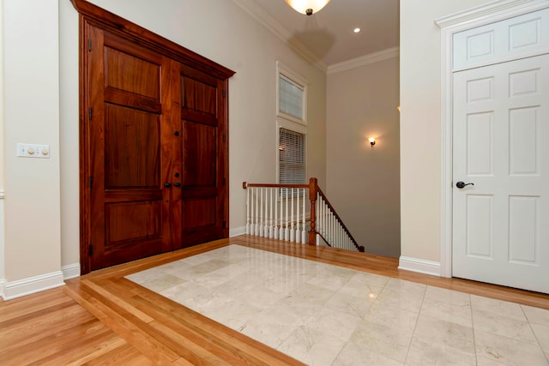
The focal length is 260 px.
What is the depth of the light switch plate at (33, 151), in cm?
227.0
